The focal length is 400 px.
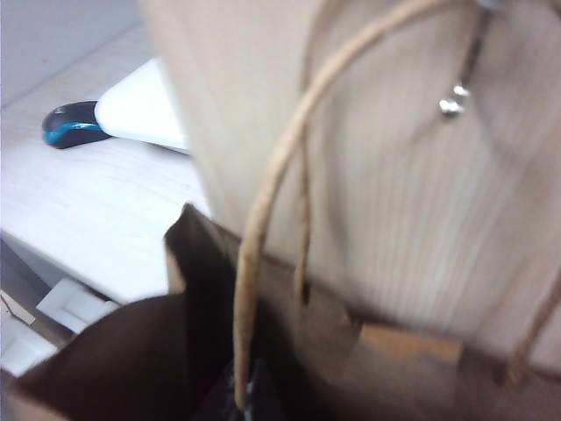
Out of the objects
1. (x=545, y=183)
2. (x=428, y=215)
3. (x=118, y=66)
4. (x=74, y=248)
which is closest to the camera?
(x=545, y=183)

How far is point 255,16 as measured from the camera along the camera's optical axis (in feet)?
0.311

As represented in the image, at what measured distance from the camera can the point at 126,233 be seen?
0.390 m

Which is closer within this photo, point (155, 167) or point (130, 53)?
point (155, 167)

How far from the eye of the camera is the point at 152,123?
1.360ft

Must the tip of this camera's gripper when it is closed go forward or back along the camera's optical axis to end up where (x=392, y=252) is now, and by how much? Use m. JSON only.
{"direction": "forward", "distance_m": 0.034}

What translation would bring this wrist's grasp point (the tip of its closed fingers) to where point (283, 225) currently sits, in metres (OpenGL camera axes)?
(0.008, 0.031, -0.052)

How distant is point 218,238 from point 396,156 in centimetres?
9.6

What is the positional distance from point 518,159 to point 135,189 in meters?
0.406

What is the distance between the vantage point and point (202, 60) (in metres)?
0.112

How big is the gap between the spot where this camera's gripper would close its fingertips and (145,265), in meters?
0.289

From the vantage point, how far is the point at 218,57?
10.9 cm

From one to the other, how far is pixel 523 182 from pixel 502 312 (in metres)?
0.052

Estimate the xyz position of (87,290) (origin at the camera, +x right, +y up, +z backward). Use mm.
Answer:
(-334, -137, -674)

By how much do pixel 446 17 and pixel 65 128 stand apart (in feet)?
1.629

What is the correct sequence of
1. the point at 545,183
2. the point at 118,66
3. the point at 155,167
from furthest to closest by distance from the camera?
1. the point at 118,66
2. the point at 155,167
3. the point at 545,183

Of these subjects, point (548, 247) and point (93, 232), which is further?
point (93, 232)

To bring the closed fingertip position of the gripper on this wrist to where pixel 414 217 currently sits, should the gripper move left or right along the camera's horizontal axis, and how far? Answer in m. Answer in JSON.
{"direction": "right", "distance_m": 0.046}

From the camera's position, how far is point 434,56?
0.268 feet

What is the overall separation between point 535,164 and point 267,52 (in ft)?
0.221

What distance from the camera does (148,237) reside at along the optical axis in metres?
0.383

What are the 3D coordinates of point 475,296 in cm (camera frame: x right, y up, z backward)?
(6.0, -2.8, -12.6)

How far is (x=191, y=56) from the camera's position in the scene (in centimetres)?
11.3

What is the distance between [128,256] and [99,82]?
34.6cm

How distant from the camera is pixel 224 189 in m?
0.149

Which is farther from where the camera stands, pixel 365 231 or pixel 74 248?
pixel 74 248

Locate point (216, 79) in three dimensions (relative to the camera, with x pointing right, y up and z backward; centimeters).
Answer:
(-2.0, 3.7, -11.4)
